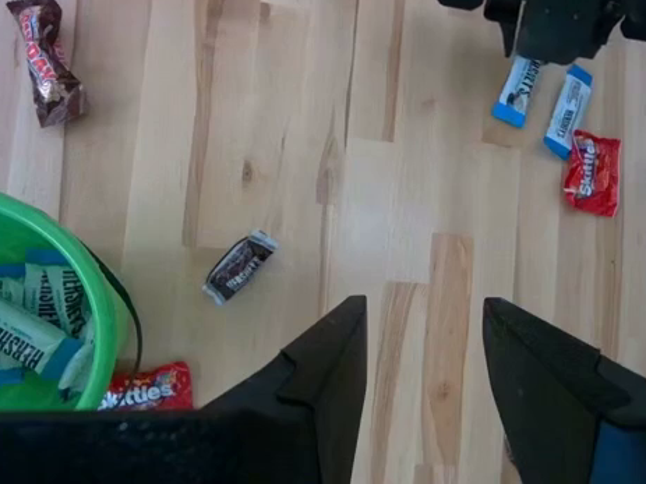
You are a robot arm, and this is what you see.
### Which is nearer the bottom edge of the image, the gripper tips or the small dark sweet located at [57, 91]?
the gripper tips

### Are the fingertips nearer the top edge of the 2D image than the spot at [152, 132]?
no

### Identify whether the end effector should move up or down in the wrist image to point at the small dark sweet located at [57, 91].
up

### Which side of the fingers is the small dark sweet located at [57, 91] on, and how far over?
26.1 centimetres left

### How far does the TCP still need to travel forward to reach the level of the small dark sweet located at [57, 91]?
26.0 centimetres

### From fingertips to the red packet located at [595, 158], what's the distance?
40.7 centimetres

